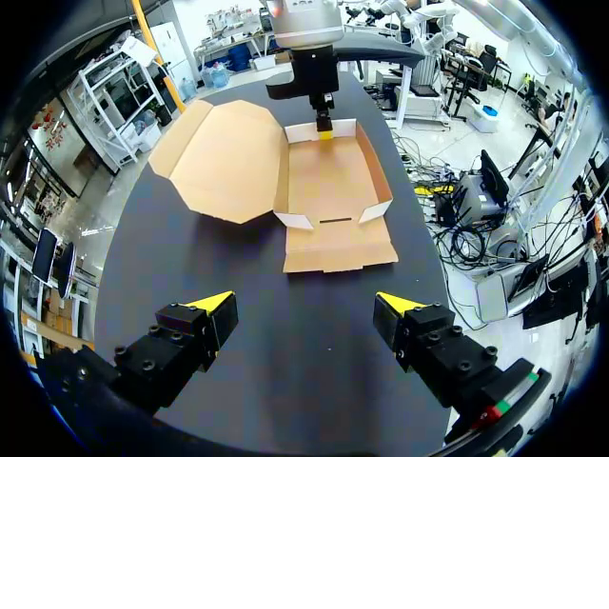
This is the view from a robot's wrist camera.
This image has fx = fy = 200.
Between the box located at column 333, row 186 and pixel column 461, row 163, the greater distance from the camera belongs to pixel column 461, row 163.
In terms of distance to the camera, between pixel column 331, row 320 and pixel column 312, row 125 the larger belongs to pixel column 312, row 125.
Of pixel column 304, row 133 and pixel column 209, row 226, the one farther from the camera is pixel column 304, row 133.
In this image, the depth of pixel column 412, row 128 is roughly 1517 millimeters.
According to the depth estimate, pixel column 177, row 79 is 2571 millimeters from the camera.
